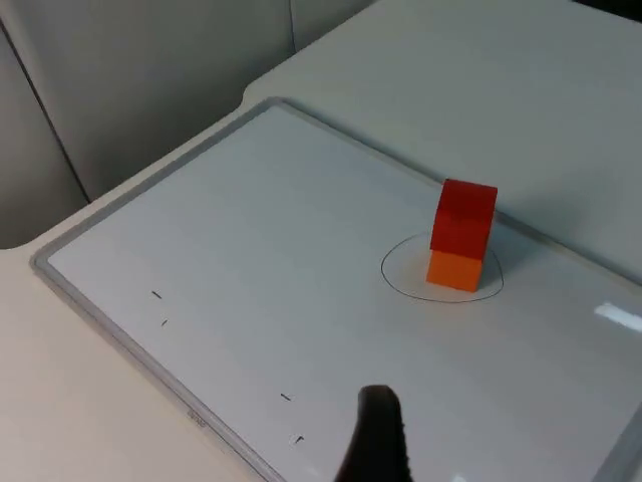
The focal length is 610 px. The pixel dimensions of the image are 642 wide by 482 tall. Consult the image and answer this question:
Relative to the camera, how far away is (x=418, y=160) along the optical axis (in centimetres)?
77.0

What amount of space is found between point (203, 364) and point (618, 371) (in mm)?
383

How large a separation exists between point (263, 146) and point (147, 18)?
20.5 centimetres

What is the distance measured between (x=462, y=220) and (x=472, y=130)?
0.896ft

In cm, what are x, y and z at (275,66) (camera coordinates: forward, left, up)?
(96.0, 7.7, 28.8)

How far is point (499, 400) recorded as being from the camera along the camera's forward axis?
54.8cm

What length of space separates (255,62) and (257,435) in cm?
58.9

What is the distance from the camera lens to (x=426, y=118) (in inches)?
32.34

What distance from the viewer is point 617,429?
0.53m

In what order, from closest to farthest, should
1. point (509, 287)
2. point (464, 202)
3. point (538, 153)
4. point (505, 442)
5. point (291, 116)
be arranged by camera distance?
point (505, 442) → point (464, 202) → point (509, 287) → point (538, 153) → point (291, 116)

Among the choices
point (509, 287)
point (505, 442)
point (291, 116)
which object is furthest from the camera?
point (291, 116)

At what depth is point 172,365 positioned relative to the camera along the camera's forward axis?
0.59m

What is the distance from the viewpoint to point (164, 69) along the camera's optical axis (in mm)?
817

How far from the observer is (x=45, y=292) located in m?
0.67

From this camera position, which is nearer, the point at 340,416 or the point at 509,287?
the point at 340,416

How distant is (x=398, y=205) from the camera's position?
714 millimetres

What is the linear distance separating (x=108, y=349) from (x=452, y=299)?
0.35m

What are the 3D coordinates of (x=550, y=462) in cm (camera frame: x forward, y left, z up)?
(51.0, -18.5, -17.3)

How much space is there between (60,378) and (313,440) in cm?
25.5

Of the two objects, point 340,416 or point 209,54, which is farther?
point 209,54

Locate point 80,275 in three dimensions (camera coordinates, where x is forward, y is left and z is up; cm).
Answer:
(67.4, 26.5, -2.6)

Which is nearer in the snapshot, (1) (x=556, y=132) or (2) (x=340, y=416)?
(2) (x=340, y=416)

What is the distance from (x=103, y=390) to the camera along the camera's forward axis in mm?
584
